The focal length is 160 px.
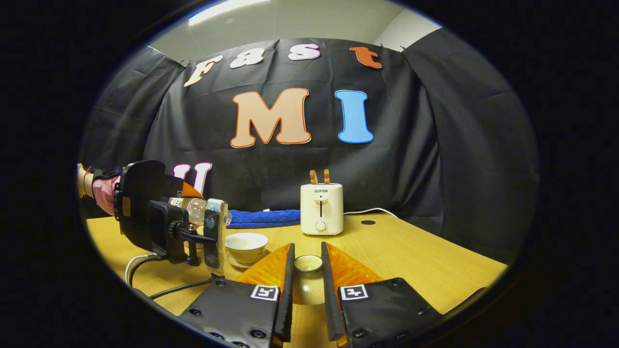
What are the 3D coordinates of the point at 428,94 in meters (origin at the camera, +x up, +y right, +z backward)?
(0.513, 0.639, -0.537)

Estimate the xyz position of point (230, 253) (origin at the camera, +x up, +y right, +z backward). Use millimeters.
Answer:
(-159, -149, -231)

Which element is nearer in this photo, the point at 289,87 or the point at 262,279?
the point at 262,279

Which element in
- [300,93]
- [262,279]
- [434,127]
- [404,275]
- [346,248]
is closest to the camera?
[262,279]

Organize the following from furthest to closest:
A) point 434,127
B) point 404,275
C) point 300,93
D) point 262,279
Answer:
point 300,93 > point 434,127 > point 404,275 > point 262,279

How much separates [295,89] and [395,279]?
0.876 meters

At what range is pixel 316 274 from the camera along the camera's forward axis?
3.98 inches

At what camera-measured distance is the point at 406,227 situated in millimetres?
412

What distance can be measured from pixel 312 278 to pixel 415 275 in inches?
8.03

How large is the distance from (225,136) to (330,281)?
84.0 centimetres

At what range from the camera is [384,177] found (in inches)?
24.95

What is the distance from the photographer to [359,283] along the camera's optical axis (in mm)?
71

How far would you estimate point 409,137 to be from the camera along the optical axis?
599 millimetres

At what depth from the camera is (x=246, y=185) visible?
2.402 ft

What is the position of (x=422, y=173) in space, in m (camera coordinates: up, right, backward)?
(0.021, 0.508, -0.568)

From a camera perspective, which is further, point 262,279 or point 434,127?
point 434,127

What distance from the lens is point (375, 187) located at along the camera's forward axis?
0.646m

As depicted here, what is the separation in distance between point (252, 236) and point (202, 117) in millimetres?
873

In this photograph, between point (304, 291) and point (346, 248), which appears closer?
point (304, 291)

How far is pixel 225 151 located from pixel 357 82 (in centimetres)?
83.0

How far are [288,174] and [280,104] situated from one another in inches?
15.82

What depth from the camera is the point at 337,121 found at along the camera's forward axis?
0.683m

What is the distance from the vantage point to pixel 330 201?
425mm
